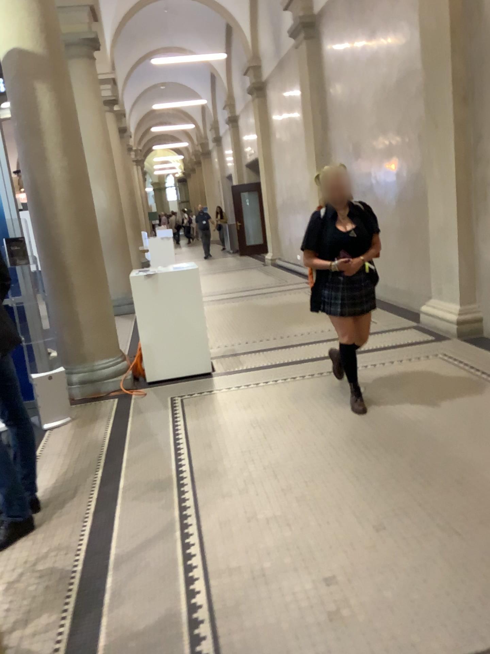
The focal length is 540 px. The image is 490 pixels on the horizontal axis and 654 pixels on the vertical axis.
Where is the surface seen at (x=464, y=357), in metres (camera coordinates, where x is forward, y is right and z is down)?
(4.57, 1.85, 0.28)

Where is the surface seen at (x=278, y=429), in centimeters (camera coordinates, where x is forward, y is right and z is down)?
(359, 21, 69)

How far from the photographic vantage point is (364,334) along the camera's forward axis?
383 centimetres

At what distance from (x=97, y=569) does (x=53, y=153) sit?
3.30 meters

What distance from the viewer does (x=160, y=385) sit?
482cm

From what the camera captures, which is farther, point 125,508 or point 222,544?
point 125,508

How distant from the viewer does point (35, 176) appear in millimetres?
4199

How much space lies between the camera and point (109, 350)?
4.91 meters

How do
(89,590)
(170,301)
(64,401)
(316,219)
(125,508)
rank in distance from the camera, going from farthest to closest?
(170,301) → (64,401) → (316,219) → (125,508) → (89,590)

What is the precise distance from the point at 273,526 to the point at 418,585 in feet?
2.31

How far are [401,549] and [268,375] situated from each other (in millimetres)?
2575

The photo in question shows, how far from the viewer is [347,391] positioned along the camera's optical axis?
4160 mm

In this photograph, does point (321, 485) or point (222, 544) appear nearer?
point (222, 544)

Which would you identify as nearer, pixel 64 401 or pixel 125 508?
pixel 125 508

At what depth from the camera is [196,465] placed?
3.20m

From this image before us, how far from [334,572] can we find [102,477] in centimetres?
158

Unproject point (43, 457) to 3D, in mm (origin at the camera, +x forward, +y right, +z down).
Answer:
(3527, -1325, 864)

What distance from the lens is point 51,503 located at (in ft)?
9.63

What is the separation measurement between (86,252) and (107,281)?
1.01 ft

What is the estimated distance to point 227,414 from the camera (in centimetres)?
399

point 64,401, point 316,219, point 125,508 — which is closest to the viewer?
point 125,508

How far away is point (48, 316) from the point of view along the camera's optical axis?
4.50 m

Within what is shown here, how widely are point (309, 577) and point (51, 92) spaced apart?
4.02 metres
